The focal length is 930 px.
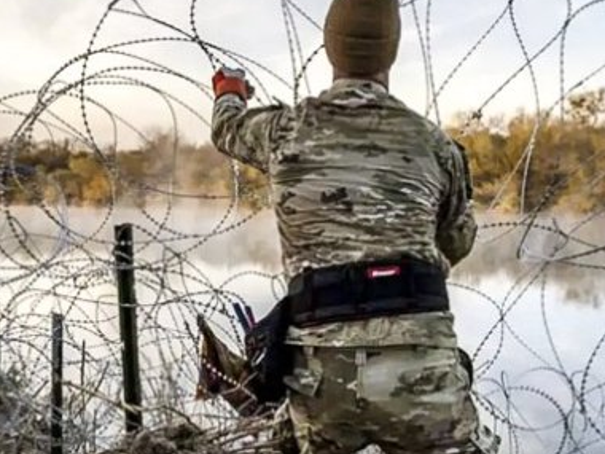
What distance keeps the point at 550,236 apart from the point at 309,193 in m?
1.53

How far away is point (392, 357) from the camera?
237 cm

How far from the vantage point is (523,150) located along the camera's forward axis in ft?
12.2

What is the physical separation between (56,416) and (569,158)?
2.46m

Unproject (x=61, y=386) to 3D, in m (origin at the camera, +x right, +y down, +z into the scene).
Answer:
(-1.05, 0.69, 4.02)

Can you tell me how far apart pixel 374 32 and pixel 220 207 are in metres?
1.27

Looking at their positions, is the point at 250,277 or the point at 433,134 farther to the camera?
the point at 250,277

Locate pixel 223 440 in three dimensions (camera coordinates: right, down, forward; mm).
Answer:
(-264, 714, 3098)

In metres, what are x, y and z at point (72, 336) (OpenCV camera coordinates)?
(-1.00, 0.48, 4.02)

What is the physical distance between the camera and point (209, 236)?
3216 mm

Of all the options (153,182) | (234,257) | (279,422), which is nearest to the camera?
(279,422)

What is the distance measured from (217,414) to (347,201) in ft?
4.42

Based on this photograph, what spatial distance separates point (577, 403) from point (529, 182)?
96cm

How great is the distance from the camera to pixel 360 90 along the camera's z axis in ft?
8.41

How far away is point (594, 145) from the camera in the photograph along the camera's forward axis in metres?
4.12

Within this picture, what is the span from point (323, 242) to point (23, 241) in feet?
4.85

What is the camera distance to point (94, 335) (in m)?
3.89

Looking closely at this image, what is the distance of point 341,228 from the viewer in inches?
97.2

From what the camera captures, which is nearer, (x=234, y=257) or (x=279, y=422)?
(x=279, y=422)

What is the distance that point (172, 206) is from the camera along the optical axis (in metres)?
3.50

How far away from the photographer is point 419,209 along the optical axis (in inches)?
99.0

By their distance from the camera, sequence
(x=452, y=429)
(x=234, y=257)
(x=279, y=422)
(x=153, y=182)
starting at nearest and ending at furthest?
1. (x=452, y=429)
2. (x=279, y=422)
3. (x=153, y=182)
4. (x=234, y=257)

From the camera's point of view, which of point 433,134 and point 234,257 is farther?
point 234,257
